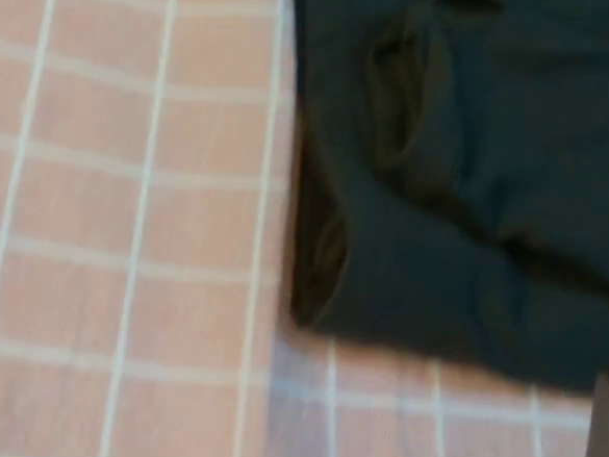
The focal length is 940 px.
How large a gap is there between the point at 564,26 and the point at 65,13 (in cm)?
23.9

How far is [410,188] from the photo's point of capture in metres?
0.381

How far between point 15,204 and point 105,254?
0.038m

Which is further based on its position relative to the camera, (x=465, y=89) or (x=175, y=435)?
(x=465, y=89)

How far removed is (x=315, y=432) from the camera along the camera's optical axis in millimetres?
367

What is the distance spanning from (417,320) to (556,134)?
0.409 ft

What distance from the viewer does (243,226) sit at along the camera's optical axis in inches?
14.58

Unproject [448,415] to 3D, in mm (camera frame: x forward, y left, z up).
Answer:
(393, -60, -78)

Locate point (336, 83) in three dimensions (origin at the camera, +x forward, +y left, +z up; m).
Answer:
(0.410, -0.014, 0.063)

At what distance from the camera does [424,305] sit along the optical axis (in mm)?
373

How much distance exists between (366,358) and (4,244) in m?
0.149

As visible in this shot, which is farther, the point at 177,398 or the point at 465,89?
the point at 465,89

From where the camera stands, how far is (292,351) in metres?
0.374

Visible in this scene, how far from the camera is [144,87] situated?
38.5cm

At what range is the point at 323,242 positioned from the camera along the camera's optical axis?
0.380 m

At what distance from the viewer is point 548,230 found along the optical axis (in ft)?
1.311

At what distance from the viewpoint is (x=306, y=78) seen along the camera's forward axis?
0.405 m

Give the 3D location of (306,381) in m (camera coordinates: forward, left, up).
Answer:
(0.373, -0.001, -0.060)

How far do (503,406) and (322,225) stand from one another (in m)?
0.112

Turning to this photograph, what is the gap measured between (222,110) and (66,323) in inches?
4.20
